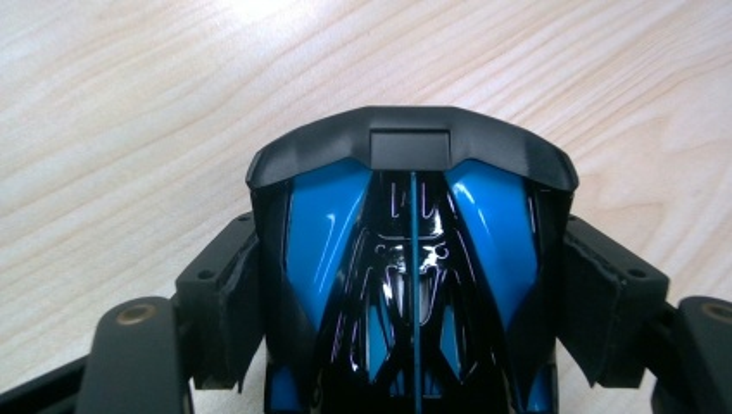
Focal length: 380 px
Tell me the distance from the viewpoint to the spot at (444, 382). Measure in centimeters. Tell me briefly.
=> Depth: 7 cm.
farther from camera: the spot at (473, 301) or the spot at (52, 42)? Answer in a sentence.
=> The spot at (52, 42) sits farther back.
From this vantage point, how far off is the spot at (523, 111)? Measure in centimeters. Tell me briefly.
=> Roughly 14 cm from the viewpoint.
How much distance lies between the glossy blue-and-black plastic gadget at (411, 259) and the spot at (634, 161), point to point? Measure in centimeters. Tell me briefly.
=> About 11 cm, straight-line.
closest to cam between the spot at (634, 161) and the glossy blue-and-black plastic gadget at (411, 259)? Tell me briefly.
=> Closer: the glossy blue-and-black plastic gadget at (411, 259)
